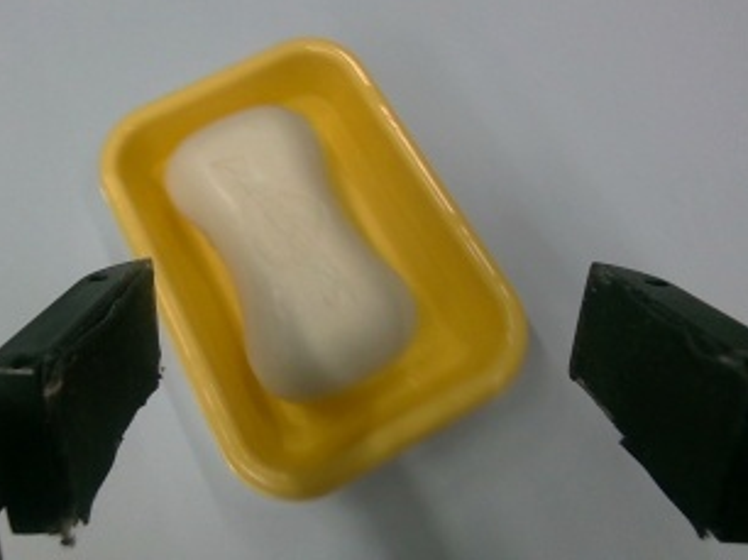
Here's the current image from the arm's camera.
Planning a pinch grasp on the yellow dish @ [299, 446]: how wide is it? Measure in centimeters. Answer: Approximately 9.0 cm.
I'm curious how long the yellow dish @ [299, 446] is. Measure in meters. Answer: Approximately 0.128 m.
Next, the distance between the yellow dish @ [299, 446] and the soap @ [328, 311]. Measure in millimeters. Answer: Approximately 40 mm.
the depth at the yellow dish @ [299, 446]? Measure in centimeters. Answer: Approximately 15.1 cm.
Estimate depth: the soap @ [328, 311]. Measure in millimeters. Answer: Approximately 146 mm.
